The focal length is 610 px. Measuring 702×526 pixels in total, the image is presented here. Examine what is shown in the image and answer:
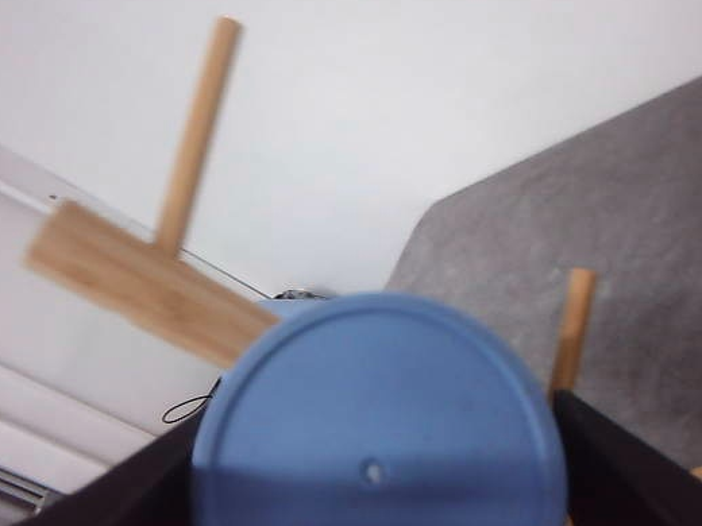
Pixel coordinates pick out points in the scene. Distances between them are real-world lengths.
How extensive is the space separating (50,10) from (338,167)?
0.48m

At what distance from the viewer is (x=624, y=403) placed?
0.41m

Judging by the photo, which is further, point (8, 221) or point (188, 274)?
point (8, 221)

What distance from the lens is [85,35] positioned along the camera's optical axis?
3.171 ft

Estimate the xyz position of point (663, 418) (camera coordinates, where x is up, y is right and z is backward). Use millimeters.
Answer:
(-99, 198, -375)

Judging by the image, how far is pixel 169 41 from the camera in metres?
0.88

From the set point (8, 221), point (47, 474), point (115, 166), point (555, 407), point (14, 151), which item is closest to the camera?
point (555, 407)

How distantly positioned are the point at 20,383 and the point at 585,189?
1783mm

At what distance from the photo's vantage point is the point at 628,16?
531 millimetres

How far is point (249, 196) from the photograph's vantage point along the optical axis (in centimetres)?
121.0

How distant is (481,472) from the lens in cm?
8.7

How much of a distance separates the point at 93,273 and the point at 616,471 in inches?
6.34

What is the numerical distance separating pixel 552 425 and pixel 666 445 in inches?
13.00

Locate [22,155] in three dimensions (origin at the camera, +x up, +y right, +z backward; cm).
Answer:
(25.5, -77.8, -151.6)

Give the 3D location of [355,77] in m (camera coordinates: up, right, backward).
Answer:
(0.236, 0.006, -0.781)

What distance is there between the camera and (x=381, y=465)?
8.9 cm

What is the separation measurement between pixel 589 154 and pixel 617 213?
12.4 centimetres

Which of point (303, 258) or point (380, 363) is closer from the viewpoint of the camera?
point (380, 363)

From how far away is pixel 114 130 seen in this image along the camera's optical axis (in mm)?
1203

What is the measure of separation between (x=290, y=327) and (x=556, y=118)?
65.2 centimetres

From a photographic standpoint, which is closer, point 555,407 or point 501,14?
point 555,407

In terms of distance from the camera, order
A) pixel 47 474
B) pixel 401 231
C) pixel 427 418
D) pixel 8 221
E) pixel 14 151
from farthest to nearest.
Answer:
pixel 47 474, pixel 8 221, pixel 14 151, pixel 401 231, pixel 427 418

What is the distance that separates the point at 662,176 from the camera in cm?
50.9
